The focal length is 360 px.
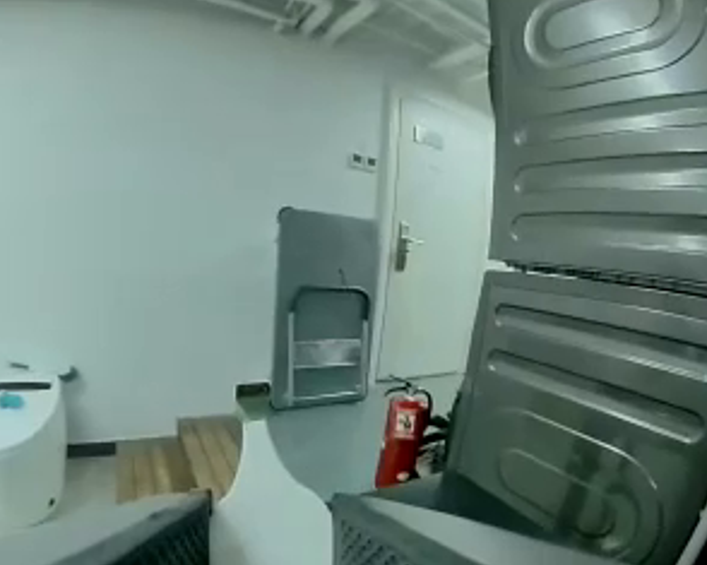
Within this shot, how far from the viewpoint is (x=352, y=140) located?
230.0 cm

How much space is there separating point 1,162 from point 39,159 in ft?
0.647

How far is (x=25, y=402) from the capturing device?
1.064 m

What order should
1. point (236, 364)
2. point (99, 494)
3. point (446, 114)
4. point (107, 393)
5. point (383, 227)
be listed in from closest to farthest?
point (99, 494), point (107, 393), point (236, 364), point (383, 227), point (446, 114)

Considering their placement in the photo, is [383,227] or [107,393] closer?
[107,393]

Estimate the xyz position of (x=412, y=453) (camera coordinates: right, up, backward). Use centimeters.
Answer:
(20.9, -55.5, -113.3)

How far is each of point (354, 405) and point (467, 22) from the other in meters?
2.365

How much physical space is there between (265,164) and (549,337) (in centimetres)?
176.0

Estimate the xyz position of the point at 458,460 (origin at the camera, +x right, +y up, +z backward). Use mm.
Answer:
(254, -401, -786)

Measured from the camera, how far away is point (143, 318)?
165.1 cm

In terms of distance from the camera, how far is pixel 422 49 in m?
2.469

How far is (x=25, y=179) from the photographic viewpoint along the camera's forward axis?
1.278m

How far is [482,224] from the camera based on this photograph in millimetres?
3043

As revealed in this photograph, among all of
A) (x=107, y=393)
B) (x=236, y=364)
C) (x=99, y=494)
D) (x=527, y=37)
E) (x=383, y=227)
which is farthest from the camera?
(x=383, y=227)

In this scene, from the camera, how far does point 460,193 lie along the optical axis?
287.3 cm

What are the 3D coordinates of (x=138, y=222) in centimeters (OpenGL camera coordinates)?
(-106.7, 32.8, -161.5)

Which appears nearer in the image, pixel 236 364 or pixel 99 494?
pixel 99 494

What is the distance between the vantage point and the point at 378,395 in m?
2.327

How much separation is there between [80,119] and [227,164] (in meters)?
0.803

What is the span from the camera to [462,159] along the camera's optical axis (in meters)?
2.867

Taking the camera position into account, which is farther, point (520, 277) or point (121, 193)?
point (121, 193)

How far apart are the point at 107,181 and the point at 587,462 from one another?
205.1 centimetres

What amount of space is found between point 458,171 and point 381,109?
809 mm
